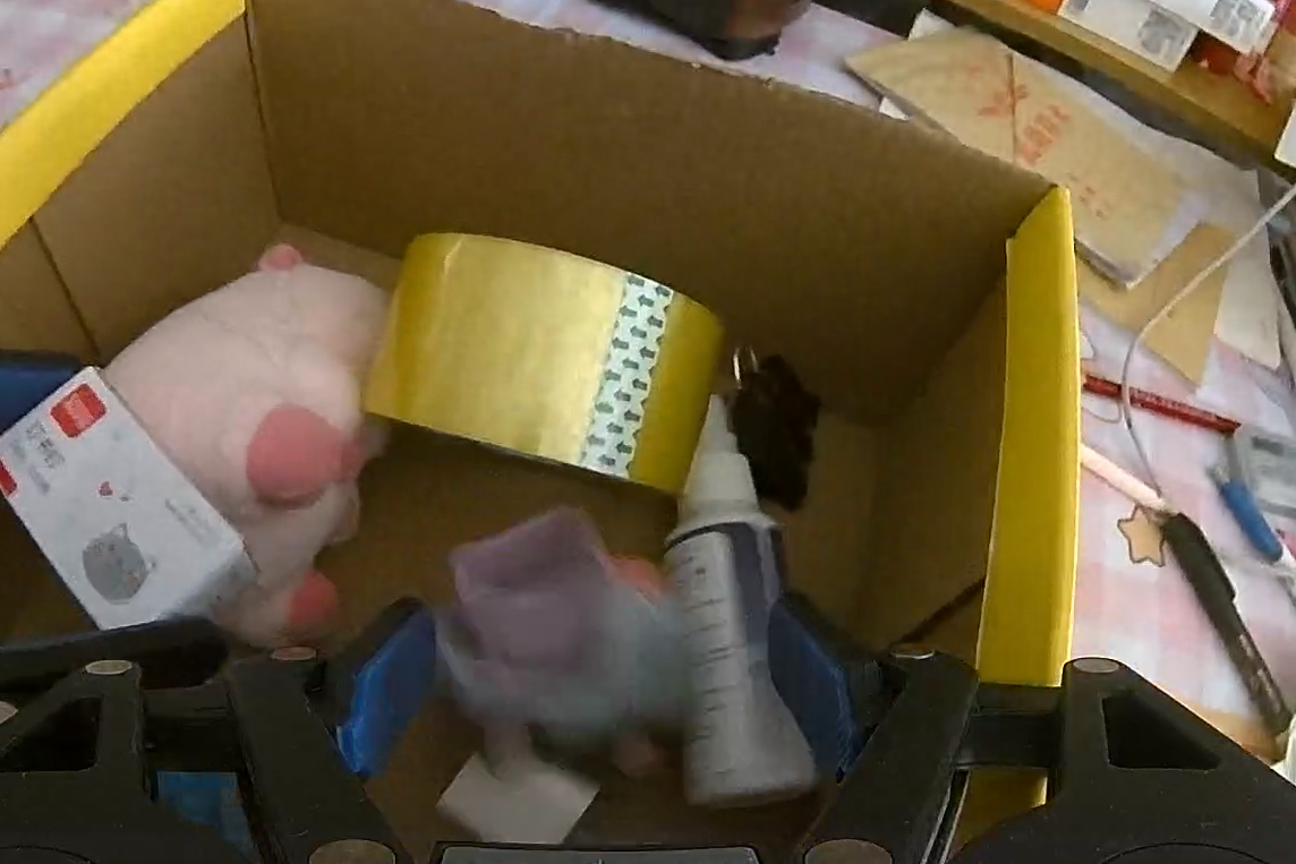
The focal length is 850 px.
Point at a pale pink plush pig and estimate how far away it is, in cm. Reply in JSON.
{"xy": [250, 410], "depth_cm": 16.2}
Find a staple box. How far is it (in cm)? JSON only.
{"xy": [120, 506], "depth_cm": 12.9}
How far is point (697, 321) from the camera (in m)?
0.19
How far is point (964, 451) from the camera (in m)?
0.19
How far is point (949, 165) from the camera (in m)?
0.18
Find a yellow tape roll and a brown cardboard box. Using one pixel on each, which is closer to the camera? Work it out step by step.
Yellow tape roll: at (539, 365), depth ≈ 17.1 cm
Brown cardboard box: at (658, 138), depth ≈ 20.7 cm
Depths: 17.1 < 20.7
Closer: yellow tape roll
